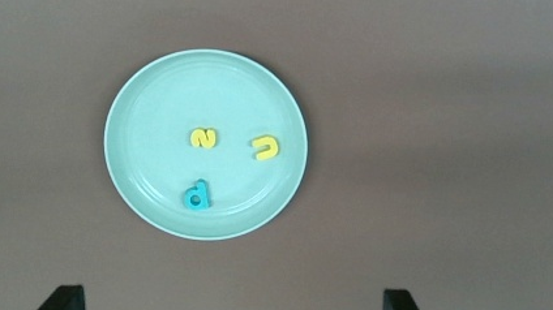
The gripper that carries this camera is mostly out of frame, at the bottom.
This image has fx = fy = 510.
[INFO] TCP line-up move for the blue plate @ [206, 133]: 5.1 centimetres to the left / 0.3 centimetres up
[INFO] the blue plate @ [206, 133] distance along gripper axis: 34.7 centimetres
